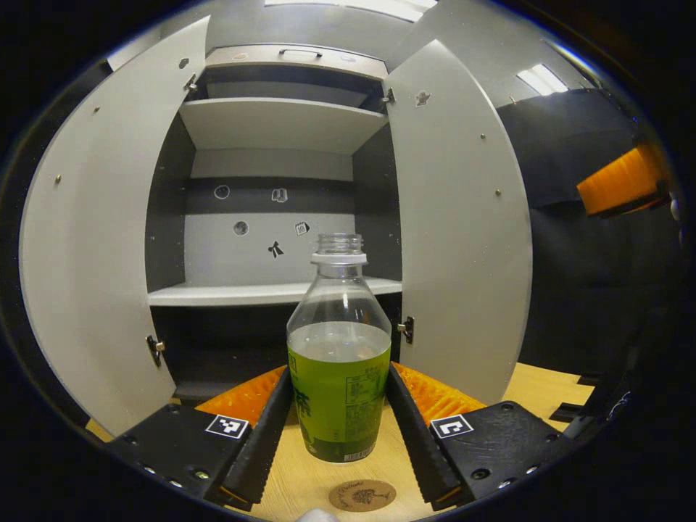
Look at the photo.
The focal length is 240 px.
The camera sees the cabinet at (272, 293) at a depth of 34.3cm.
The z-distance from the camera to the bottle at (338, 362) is 9.8cm.
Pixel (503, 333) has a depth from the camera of 22.6cm.
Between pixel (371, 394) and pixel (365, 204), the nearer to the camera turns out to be pixel (371, 394).
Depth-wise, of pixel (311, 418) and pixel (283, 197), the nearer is pixel (311, 418).
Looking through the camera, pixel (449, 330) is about 31.8cm away.
